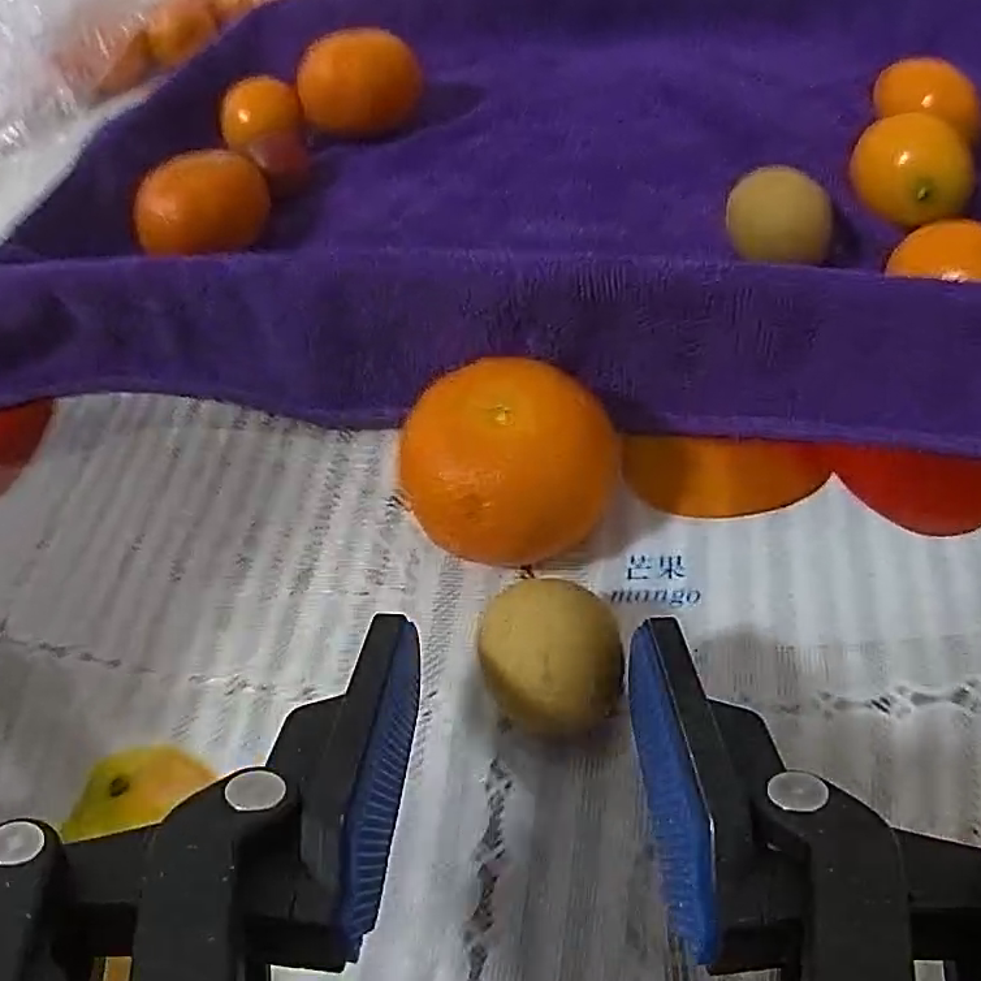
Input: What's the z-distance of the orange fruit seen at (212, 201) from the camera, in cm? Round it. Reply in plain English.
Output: The orange fruit seen at (212, 201) appears at a camera distance of 22 cm.
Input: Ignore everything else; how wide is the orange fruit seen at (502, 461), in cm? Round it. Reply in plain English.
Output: Measured across, the orange fruit seen at (502, 461) comes to 4 cm.
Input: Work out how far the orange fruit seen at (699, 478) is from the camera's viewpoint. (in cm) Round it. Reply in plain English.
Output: The orange fruit seen at (699, 478) has a depth from the camera of 16 cm.
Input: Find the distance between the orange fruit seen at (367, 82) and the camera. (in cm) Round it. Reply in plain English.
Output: In this image, the depth of the orange fruit seen at (367, 82) is roughly 25 cm.
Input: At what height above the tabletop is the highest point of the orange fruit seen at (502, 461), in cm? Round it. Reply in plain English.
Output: The top of the orange fruit seen at (502, 461) is 3 cm above the tabletop.
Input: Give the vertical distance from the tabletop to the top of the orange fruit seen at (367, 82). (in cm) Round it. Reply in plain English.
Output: The top of the orange fruit seen at (367, 82) is 4 cm above the tabletop.
